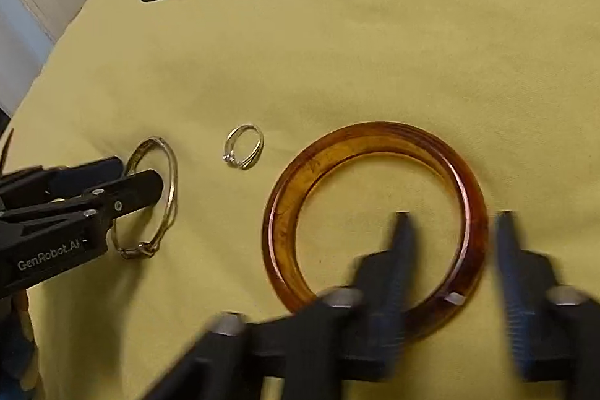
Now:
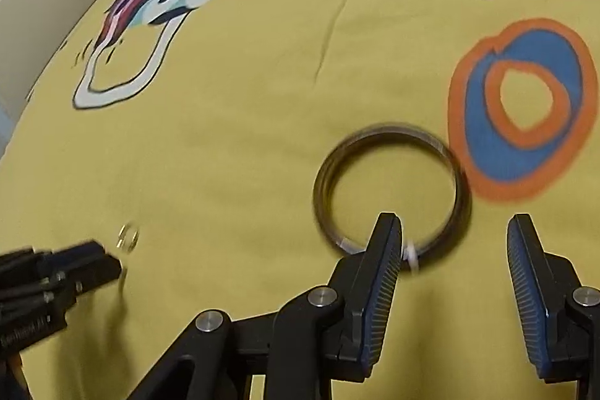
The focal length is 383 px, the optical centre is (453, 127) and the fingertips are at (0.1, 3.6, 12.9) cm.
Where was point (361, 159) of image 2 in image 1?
out of view
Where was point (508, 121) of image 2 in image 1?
out of view
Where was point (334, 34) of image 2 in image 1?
out of view
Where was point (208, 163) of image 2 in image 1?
[412, 37]
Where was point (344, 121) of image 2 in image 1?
out of view
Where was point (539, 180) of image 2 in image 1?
out of view
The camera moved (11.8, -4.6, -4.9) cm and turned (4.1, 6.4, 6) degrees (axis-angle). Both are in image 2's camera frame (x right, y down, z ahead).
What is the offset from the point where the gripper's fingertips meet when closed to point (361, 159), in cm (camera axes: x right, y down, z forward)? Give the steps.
Same point in image 1: out of view, so can't triangulate
Estimated depth: about 19.2 cm
Right of the camera = (x - centre x) * depth / focal length = (361 - 453) * 19.2 / 383 = -4.6 cm
Down from the camera = (y - centre y) * depth / focal length = (159 - 127) * 19.2 / 383 = 1.6 cm
Offset = (right, down, depth) - fingertips = (-4.6, 1.6, 19.2) - (0.1, 3.6, 12.9) = (-4.7, -2.0, 6.3) cm
Is that point where the fingertips would close? no
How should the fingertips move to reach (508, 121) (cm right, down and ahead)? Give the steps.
Same point in image 1: out of view, so can't triangulate
Estimated depth: about 19.6 cm
Right of the camera = (x - centre x) * depth / focal length = (508 - 453) * 19.6 / 383 = 2.8 cm
Down from the camera = (y - centre y) * depth / focal length = (121 - 127) * 19.6 / 383 = -0.3 cm
Offset = (right, down, depth) - fingertips = (2.8, -0.3, 19.6) - (0.1, 3.6, 12.9) = (2.7, -3.9, 6.7) cm
Is that point where the fingertips would close? no
